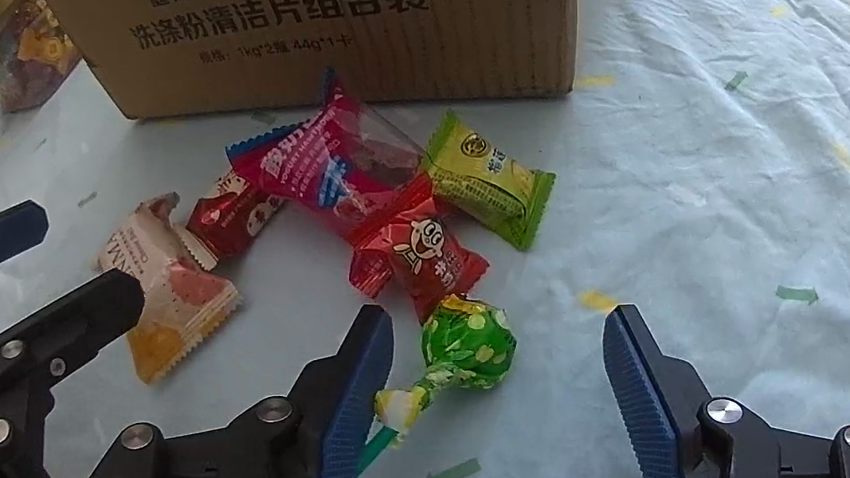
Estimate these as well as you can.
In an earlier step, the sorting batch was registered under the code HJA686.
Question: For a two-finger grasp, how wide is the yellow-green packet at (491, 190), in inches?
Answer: The yellow-green packet at (491, 190) is roughly 0.9 in across.

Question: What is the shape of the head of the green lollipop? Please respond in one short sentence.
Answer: The head of the lollipop is round, like a ball.

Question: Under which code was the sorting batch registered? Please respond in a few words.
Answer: Code HJA686

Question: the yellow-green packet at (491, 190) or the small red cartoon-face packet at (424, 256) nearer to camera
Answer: Between the yellow-green packet at (491, 190) and the small red cartoon-face packet at (424, 256), the one closer to the camera is the small red cartoon-face packet.

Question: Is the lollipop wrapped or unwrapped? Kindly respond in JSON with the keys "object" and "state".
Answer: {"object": "lollipop", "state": "wrapped"}

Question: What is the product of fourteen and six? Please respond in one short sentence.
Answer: The product of fourteen and six is eighty-four.

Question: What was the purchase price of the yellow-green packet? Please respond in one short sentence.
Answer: The purchase price of the packet cannot be determined from the photo.

